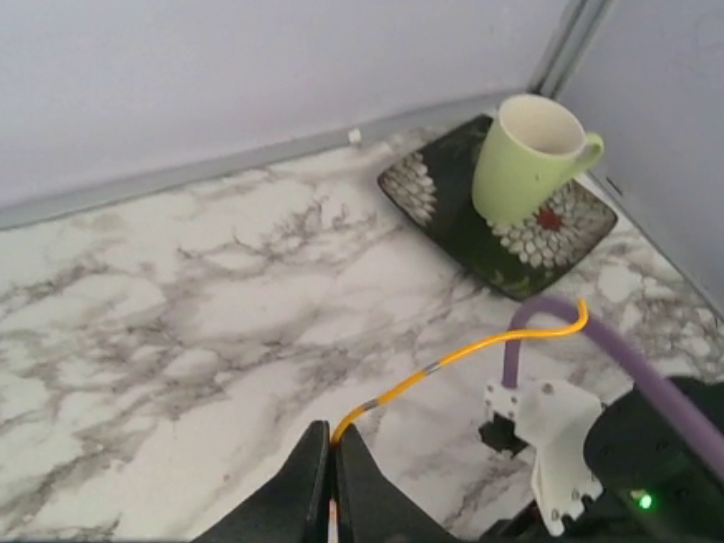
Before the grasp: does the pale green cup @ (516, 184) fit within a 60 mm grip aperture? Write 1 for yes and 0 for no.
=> 0
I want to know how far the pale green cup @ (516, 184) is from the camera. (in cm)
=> From where the picture was taken, the pale green cup @ (516, 184) is about 59.4 cm away.
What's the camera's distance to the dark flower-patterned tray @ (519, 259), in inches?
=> Looking through the camera, the dark flower-patterned tray @ (519, 259) is about 24.9 in away.
